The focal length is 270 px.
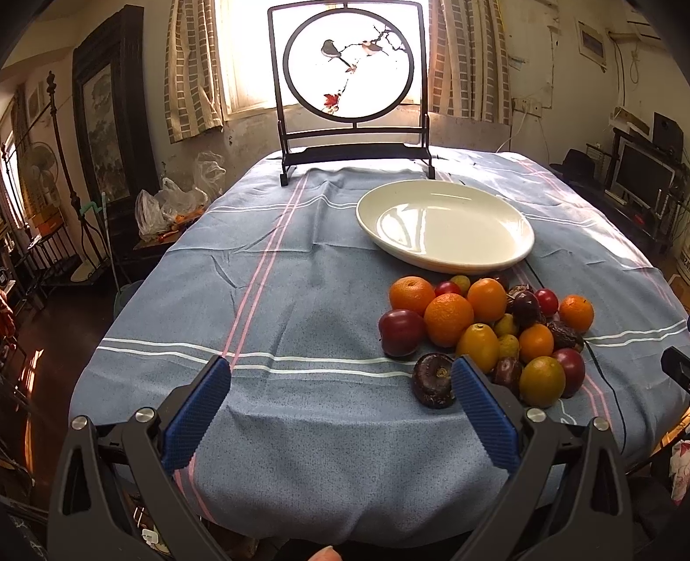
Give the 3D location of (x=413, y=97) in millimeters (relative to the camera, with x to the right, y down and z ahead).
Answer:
(334, -879, 1050)

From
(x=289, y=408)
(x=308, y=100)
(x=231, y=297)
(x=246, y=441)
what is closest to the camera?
(x=246, y=441)

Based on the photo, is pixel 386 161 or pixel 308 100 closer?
pixel 308 100

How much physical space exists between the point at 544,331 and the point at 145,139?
5.874 feet

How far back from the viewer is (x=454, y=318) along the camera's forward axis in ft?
0.660

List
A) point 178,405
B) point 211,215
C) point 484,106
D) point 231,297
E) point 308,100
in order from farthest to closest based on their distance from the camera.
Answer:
point 484,106, point 308,100, point 211,215, point 231,297, point 178,405

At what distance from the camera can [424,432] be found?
143 mm

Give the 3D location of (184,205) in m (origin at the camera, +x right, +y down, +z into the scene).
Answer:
(-0.762, -0.360, 1.086)

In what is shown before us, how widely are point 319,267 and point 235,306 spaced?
10.4 centimetres

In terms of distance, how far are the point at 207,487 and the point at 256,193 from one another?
51.6 cm

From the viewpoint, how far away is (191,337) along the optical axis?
0.776 ft

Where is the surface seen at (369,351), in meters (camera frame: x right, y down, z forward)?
(0.021, 0.060, 0.220)

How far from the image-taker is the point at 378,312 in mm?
258

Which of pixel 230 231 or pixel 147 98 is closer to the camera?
pixel 230 231

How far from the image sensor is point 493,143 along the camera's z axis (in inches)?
43.88

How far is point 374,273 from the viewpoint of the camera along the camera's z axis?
0.305 m

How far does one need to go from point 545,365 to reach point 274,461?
0.196 meters

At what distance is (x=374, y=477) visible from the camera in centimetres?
12.6

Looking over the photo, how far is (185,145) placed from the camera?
117.2 centimetres

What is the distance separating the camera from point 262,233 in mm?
394

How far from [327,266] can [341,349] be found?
10.8 cm

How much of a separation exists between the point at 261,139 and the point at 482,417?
1.456m

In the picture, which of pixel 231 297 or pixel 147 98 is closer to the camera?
pixel 231 297
